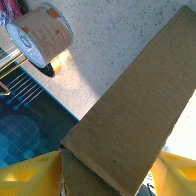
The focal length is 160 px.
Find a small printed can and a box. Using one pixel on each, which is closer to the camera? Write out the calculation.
Small printed can: pixel (41, 34), depth ≈ 21.8 cm
Box: pixel (145, 106), depth ≈ 8.2 cm
Compare the depths: 8.2 < 21.8
Answer: box
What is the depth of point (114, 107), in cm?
7.8
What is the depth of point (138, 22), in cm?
16.4
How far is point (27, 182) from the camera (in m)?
0.060
